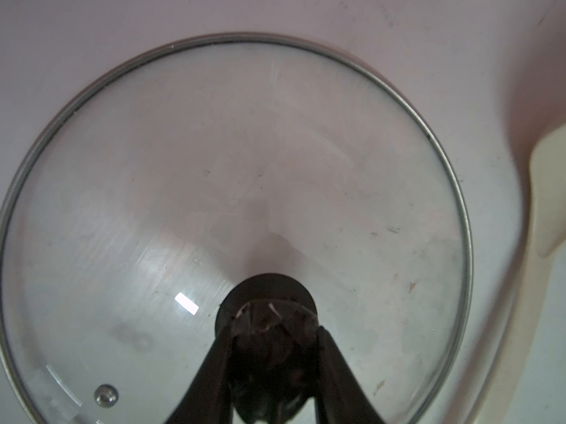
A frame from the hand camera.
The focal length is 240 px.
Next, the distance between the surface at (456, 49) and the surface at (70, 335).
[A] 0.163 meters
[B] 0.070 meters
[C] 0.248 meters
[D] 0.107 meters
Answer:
C
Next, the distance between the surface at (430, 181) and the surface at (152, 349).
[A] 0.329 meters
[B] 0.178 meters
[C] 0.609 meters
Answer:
B
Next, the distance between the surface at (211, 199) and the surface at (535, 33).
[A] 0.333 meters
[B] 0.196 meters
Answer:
B
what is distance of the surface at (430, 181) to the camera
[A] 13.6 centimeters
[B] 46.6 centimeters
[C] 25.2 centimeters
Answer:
A
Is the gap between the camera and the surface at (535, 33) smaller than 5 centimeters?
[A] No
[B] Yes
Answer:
A
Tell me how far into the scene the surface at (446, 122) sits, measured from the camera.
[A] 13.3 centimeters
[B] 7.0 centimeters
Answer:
A
